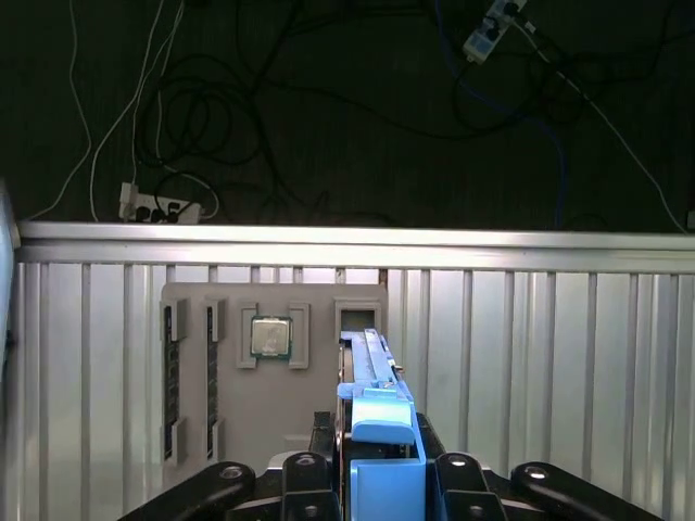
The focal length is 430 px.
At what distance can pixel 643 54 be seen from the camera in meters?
1.23

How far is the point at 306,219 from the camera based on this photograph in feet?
4.04

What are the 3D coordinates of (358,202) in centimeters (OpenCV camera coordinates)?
(3.2, -18.3, 123.1)

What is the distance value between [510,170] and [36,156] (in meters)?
1.37

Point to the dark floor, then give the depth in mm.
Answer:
(327, 109), 1223 mm

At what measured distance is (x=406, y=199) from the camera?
1.23 metres

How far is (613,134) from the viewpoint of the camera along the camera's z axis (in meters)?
1.24

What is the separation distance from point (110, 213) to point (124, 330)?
0.98 m

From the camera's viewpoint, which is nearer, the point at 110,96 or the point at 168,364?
the point at 168,364

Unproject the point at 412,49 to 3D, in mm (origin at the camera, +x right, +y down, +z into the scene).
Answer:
(184, -620, 1219)

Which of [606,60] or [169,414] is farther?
[606,60]

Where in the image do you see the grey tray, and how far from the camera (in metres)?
(273,417), 0.393 metres

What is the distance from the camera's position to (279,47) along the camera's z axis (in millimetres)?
1215

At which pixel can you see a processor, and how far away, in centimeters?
[269, 338], 38.0 centimeters

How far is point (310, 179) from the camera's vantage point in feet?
4.03

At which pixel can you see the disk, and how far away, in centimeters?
[382,429], 12.3 centimeters

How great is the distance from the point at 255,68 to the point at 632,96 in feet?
3.58

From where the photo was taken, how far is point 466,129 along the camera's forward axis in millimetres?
1231

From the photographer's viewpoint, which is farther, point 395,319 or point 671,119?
point 671,119

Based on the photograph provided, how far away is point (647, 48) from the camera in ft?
4.03

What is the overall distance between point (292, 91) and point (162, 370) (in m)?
1.04
